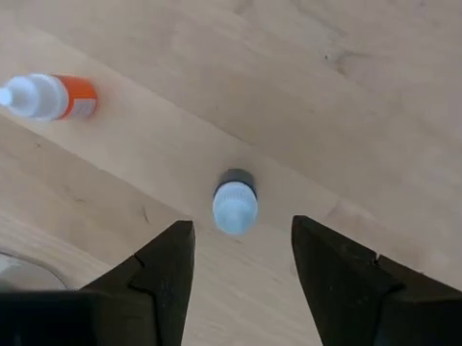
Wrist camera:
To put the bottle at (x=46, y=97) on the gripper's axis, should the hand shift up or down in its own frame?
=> up
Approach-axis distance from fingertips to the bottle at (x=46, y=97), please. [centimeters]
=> approximately 2 centimeters
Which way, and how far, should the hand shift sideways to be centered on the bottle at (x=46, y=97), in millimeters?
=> left by 73 millimeters
